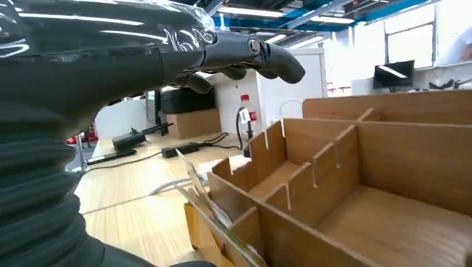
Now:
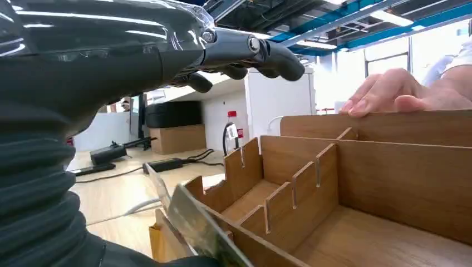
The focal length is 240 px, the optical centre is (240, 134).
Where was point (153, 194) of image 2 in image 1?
[173, 177]
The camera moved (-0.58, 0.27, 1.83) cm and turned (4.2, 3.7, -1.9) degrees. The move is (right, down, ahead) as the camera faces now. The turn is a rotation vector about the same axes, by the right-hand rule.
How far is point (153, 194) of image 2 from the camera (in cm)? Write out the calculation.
Match in image 1: (173, 177)
Lens distortion: small
Corrected for the turn = (173, 177) rotated by (-4.2, -3.7, 1.9) degrees = (153, 194)
Shift in x = 153 - 153 = 0 px, too small to triangulate
Depth by eye ~ 47.0 cm
